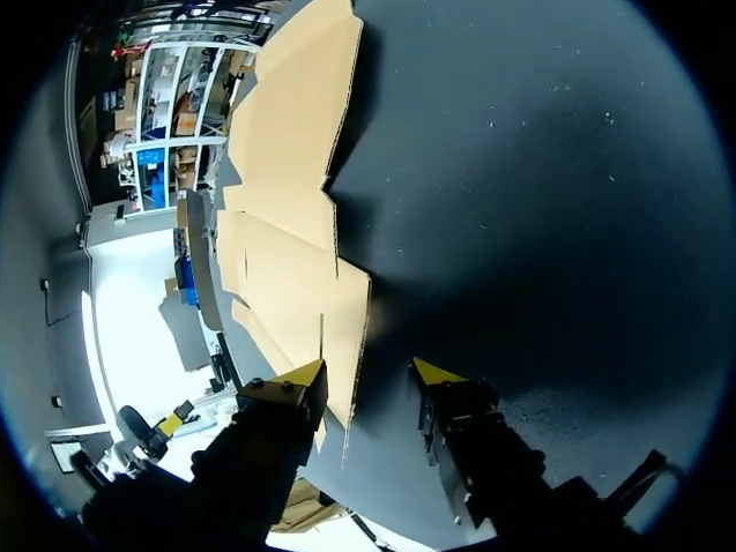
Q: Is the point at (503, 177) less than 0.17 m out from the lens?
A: yes
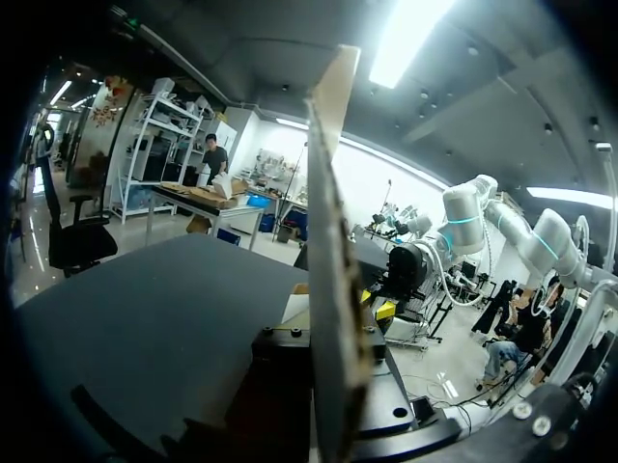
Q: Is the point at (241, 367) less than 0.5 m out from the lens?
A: yes
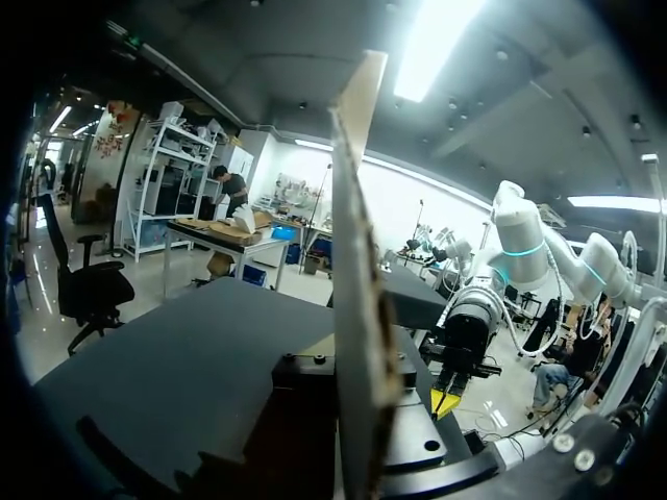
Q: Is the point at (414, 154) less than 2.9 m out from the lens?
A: no
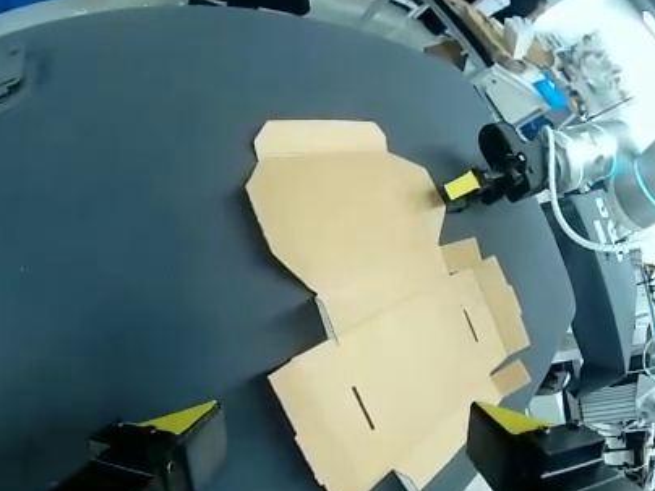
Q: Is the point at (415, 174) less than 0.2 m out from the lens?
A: no
